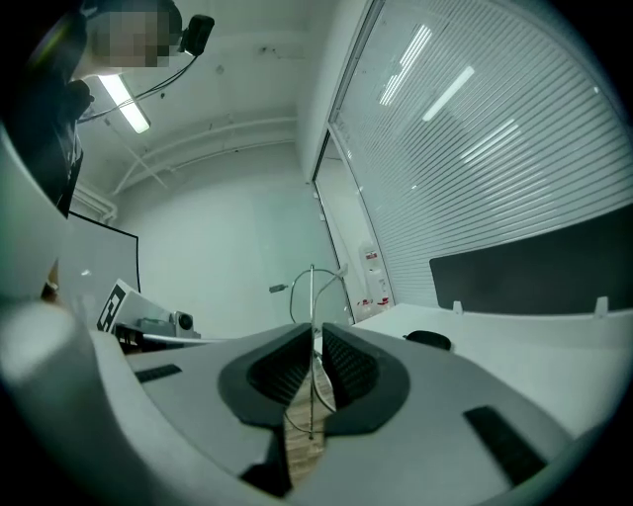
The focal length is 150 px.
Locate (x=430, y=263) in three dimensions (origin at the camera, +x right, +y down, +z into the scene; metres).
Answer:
(0.499, 0.050, 0.561)

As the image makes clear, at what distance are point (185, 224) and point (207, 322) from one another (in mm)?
1345

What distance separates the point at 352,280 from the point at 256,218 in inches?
59.85

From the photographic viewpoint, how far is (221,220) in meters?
1.730

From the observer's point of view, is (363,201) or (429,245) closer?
(429,245)

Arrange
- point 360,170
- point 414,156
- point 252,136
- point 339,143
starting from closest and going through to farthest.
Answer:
1. point 414,156
2. point 360,170
3. point 339,143
4. point 252,136

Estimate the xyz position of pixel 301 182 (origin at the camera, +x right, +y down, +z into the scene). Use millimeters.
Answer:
(-231, -996, 1996)

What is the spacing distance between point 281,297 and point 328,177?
2.014 m

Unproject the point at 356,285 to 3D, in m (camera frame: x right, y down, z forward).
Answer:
(0.545, 0.462, 2.000)

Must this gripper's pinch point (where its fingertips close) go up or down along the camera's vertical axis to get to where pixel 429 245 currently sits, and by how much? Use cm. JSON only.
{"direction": "up", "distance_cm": 8.2}

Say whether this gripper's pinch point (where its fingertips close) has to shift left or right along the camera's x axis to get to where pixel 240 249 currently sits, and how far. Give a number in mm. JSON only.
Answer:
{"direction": "left", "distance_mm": 927}

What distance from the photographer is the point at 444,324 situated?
431mm

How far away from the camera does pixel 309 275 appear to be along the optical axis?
173.8cm

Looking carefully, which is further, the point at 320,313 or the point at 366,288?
the point at 366,288

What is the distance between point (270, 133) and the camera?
1.979 m

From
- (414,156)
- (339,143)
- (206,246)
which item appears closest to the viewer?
(414,156)

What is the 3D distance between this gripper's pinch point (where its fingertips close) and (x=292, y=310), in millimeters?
1677

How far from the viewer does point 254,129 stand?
6.101 ft

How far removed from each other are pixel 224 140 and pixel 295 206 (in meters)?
1.623

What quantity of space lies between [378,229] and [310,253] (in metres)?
1.010

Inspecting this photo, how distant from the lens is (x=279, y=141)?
2.049 m

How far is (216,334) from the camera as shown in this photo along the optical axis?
1466 mm

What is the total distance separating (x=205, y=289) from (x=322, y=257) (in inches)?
59.60

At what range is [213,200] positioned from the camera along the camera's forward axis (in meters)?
1.774

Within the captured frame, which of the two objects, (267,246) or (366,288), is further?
(366,288)

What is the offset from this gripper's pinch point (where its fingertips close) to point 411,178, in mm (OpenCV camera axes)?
(445, -395, 473)

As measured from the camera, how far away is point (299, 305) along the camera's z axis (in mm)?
1657
